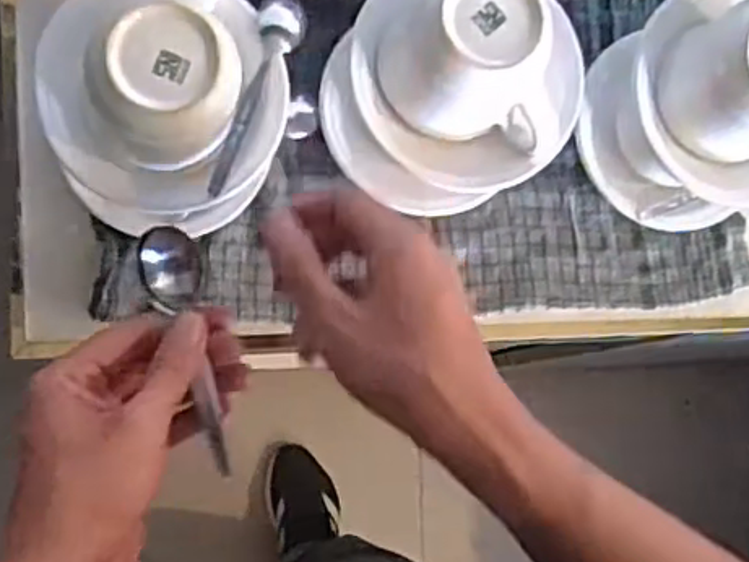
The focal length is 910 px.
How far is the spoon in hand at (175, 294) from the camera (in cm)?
46.1
